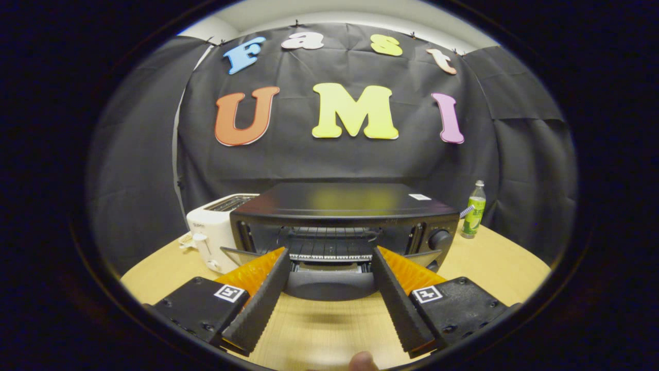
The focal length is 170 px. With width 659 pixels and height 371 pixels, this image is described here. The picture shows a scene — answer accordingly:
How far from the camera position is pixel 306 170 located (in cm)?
58.1

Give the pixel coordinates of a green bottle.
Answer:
[474, 217]

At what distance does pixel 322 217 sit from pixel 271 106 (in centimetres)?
59.8

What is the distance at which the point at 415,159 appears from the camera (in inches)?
23.35

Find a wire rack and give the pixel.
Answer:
(330, 247)

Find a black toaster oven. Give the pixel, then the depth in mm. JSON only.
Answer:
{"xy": [345, 204], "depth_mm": 237}

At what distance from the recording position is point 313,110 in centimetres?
57.0

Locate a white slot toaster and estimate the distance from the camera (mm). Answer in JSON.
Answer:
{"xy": [214, 232], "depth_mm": 212}

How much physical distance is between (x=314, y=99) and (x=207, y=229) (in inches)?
24.24

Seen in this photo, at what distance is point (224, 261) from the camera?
22.3 centimetres

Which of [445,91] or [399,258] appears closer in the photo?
[399,258]

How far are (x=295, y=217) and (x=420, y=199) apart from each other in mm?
201

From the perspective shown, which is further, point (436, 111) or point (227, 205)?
point (436, 111)

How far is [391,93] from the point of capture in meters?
0.582

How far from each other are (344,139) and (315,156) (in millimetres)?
130

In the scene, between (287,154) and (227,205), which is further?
(287,154)

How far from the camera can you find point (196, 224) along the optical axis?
0.207 m

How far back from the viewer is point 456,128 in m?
0.573

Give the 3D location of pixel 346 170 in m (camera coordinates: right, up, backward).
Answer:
(0.045, 0.071, -0.590)

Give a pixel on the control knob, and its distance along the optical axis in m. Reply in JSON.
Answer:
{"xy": [440, 239], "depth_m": 0.178}

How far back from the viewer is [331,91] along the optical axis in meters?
0.569

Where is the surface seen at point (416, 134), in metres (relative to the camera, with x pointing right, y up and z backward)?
(0.338, 0.251, -0.586)
